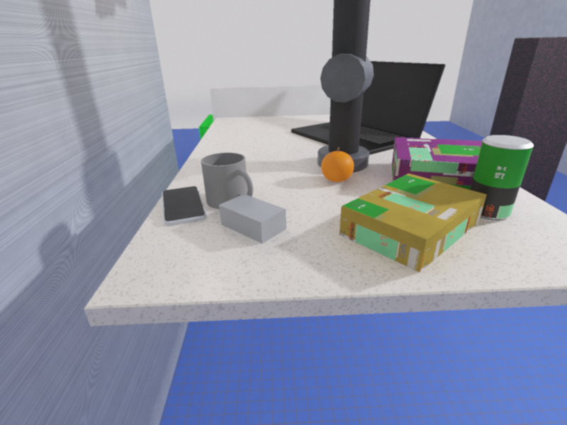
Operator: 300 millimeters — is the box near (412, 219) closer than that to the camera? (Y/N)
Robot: N
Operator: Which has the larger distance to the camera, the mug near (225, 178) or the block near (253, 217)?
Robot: mug
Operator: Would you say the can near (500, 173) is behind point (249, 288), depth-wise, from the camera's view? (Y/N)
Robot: Y
